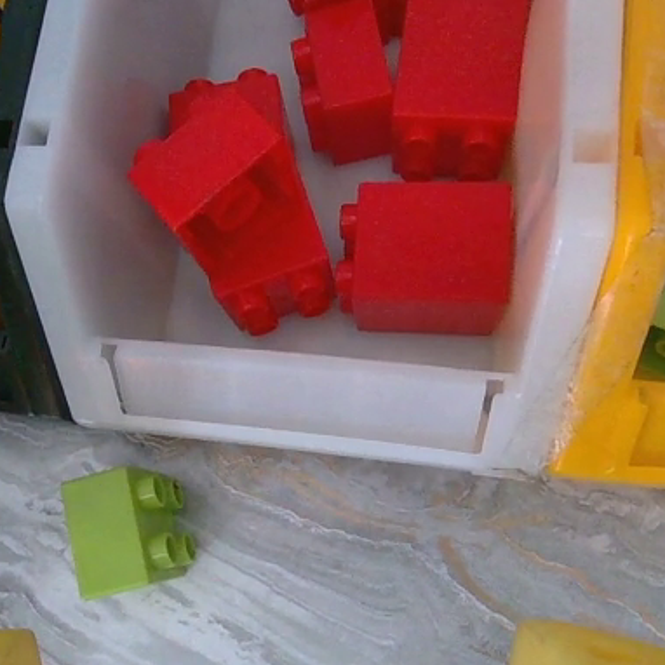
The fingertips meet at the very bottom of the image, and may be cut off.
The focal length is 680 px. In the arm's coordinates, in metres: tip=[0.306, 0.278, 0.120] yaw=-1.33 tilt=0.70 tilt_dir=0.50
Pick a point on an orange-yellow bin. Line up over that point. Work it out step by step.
Orange-yellow bin: pixel (641, 331)
Going straight down, the gripper lands at: (352, 606)
Error right in the picture: about 0.064 m
Error up in the picture: about 0.053 m
Picture right, in the arm's axes = (cos(yaw), sin(yaw)) = (cos(-1.33), sin(-1.33)) = (0.238, -0.971)
Picture up, in the arm's axes = (-sin(yaw), cos(yaw)) = (0.971, 0.238)
Move = error right * picture right + error up * picture up = 0.064 * (0.238, -0.971) + 0.053 * (0.971, 0.238) = (0.067, -0.050) m
Target = tip + move = (0.306, 0.278) + (0.067, -0.050) = (0.373, 0.228) m
Distance to move = sqrt(0.067^2 + (-0.050)^2) = 0.084 m
Lined up to begin with (within 0.02 m)? 0.084 >= 0.02, so no
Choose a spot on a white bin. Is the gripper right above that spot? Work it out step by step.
White bin: pixel (60, 244)
Going straight down, the gripper lands at: (352, 606)
Error right in the picture: about -0.052 m
Error up in the picture: about 0.081 m
Picture right, in the arm's axes = (cos(yaw), sin(yaw)) = (cos(-1.33), sin(-1.33)) = (0.238, -0.971)
Picture up, in the arm's axes = (-sin(yaw), cos(yaw)) = (0.971, 0.238)
Move = error right * picture right + error up * picture up = -0.052 * (0.238, -0.971) + 0.081 * (0.971, 0.238) = (0.066, 0.070) m
Target = tip + move = (0.306, 0.278) + (0.066, 0.070) = (0.372, 0.348) m
Distance to move = sqrt(0.066^2 + 0.070^2) = 0.096 m
Lined up (within 0.02 m)? 0.096 >= 0.02, so no
